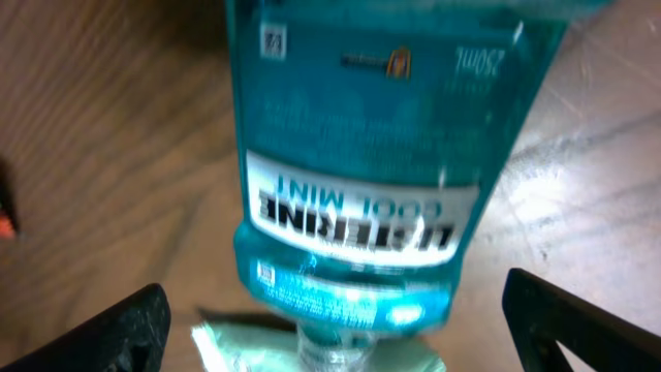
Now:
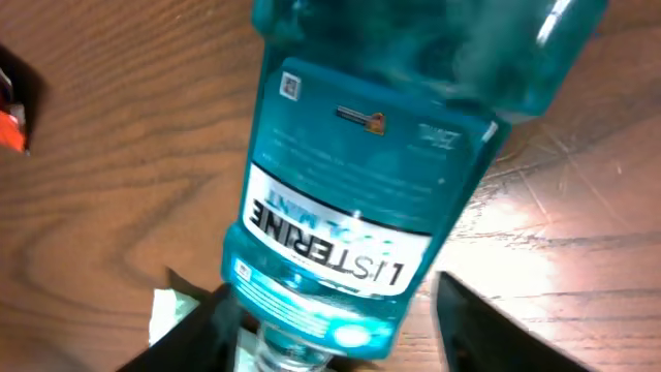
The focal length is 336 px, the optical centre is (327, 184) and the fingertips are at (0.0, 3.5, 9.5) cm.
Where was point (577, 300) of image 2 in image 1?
[637, 195]
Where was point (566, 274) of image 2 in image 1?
[618, 170]
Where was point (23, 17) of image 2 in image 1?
out of view
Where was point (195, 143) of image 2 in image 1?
[172, 167]
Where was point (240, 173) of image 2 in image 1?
[231, 177]
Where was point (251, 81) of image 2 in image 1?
[202, 79]
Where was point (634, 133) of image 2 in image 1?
out of view
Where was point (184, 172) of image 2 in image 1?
[173, 200]
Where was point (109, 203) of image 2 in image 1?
[118, 255]
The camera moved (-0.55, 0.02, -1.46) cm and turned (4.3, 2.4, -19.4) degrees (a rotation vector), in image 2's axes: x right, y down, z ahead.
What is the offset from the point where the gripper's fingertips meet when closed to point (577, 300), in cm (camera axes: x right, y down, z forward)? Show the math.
Same point in image 1: (637, 195)
Lens distortion: small
Corrected for the turn = (637, 195) rotated by (-4.3, -2.4, 19.4) degrees = (592, 317)
Disparity in y = 317 - 300 = 17 px
Pixels from centre = 317 - 184 = 133 px
Depth = (focal length * move down - pixels from centre * move ahead) / disparity = (336 * 0.02 - 133 * (-1.46)) / 17 = (6.72 - (-194.18)) / 17 = 200.9 / 17 = 11.8 cm
Right of the camera = (x - centre x) * depth / focal length = (577 - 327) * 11.8 / 336 = 8.8 cm
Down from the camera = (y - centre y) * depth / focal length = (300 - 184) * 11.8 / 336 = 4.1 cm
Offset = (right, down, depth) - fingertips = (8.8, 4.1, 11.8) - (0.0, 3.5, 9.5) = (8.8, 0.6, 2.3) cm
Is that point where the fingertips would close? no
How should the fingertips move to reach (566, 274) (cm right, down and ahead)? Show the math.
Same point in image 1: (618, 170)
Lens distortion: small
Corrected for the turn = (618, 170) rotated by (-4.3, -2.4, 19.4) degrees = (582, 288)
Disparity in x = 582 - 566 = 16 px
Pixels from centre = 582 - 327 = 255 px
Depth = (focal length * move right - pixels from centre * move ahead) / disparity = (336 * (-0.55) - 255 * (-1.46)) / 16 = (-184.8 - (-372.3)) / 16 = 187.5 / 16 = 11.7 cm
Right of the camera = (x - centre x) * depth / focal length = (566 - 327) * 11.7 / 336 = 8.3 cm
Down from the camera = (y - centre y) * depth / focal length = (274 - 184) * 11.7 / 336 = 3.1 cm
Offset = (right, down, depth) - fingertips = (8.3, 3.1, 11.7) - (0.0, 3.5, 9.5) = (8.3, -0.4, 2.2) cm
Is that point where the fingertips would close? no
